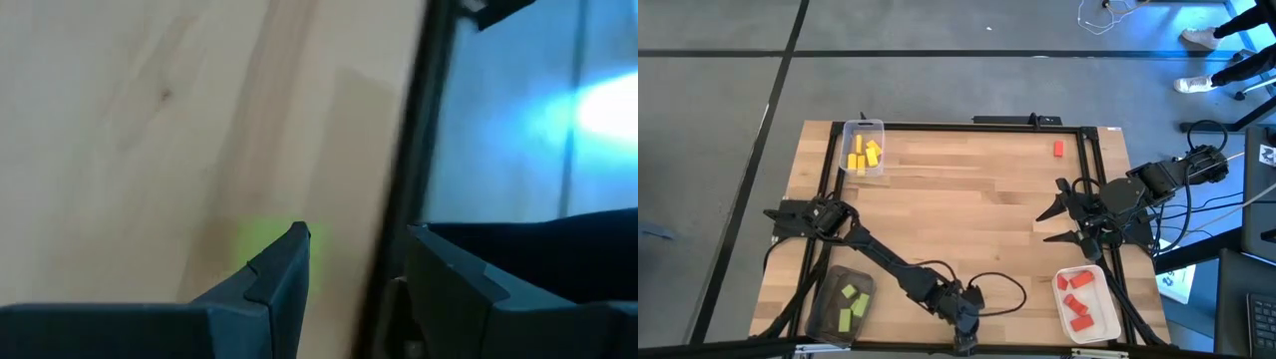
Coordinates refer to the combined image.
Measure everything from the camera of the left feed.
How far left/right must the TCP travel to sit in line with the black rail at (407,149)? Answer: That's 0.043 m to the right.
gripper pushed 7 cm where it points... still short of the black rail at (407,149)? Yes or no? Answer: Yes
